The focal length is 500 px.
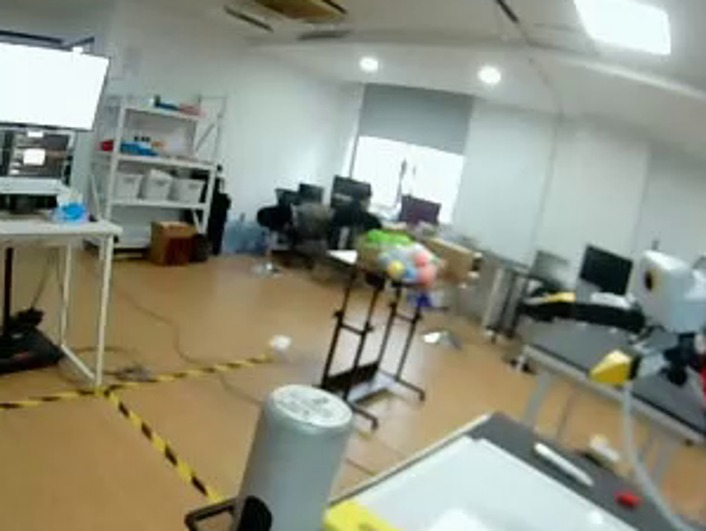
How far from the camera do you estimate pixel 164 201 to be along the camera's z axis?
4.556 m

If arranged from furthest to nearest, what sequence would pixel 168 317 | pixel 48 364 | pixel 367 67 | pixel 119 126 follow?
pixel 367 67 → pixel 119 126 → pixel 168 317 → pixel 48 364

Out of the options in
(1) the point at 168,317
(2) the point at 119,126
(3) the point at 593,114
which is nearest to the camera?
(1) the point at 168,317

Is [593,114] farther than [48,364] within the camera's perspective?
Yes

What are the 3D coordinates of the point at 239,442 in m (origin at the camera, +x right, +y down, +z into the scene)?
(-0.452, 0.727, 1.922)

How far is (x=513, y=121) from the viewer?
491.2cm

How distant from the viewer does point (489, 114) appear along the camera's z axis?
5.059 m

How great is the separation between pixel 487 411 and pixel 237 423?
1.719 m

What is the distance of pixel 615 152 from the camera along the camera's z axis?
4325 mm

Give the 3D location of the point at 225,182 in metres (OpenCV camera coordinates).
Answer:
(-1.381, -0.942, 5.408)

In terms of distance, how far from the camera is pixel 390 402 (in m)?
2.771

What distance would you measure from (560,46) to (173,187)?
12.392 feet

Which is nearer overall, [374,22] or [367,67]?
[374,22]

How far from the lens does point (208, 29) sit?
4.753m

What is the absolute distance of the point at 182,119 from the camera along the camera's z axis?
4.706 m

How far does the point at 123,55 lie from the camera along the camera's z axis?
422.8cm

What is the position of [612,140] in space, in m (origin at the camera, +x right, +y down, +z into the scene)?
(2.586, -1.277, 4.332)

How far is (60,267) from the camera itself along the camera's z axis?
361.6 centimetres

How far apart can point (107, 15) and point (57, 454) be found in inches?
173.17

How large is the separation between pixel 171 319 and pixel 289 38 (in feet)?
11.096

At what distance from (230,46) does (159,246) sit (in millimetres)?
2378

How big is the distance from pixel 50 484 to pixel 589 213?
4782mm

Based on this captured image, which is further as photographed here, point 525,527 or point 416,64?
point 416,64
